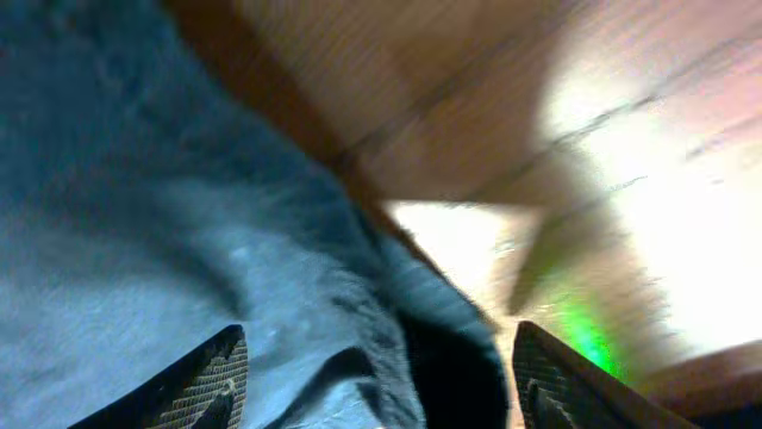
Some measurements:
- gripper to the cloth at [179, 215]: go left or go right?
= left
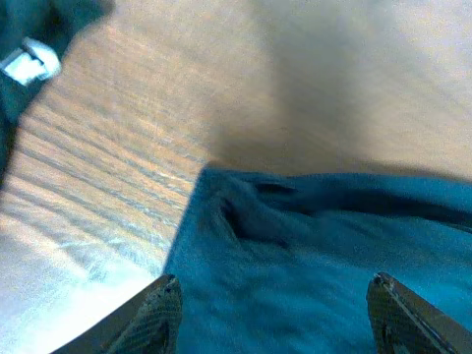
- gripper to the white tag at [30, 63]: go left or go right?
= left
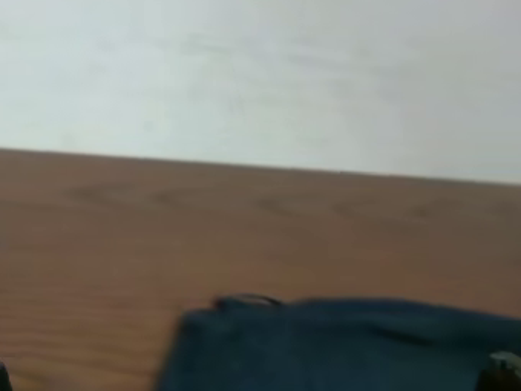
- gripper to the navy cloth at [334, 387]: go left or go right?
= right
